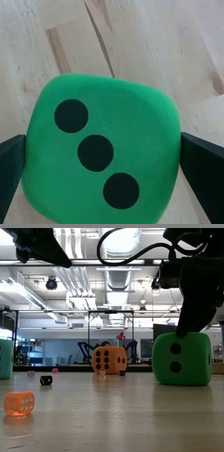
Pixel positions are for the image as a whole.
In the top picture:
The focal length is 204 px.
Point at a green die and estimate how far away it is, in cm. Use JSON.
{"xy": [100, 149], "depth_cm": 9.9}
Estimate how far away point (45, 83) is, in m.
0.185
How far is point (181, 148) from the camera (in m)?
0.101
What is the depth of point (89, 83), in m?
0.102
